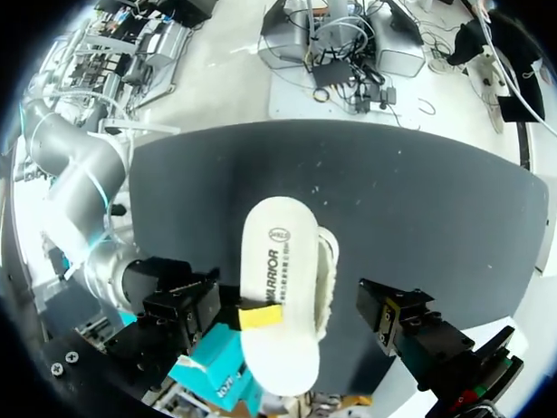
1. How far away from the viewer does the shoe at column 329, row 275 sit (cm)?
23.7 centimetres
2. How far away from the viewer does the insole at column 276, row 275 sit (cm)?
15.9 centimetres
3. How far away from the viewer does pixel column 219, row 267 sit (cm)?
37.2 centimetres
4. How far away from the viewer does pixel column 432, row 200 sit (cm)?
22.0 centimetres
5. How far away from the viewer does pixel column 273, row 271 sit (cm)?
15.9 centimetres
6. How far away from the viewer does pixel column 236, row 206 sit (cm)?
33.2 centimetres
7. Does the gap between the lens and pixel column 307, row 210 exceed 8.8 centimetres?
Yes
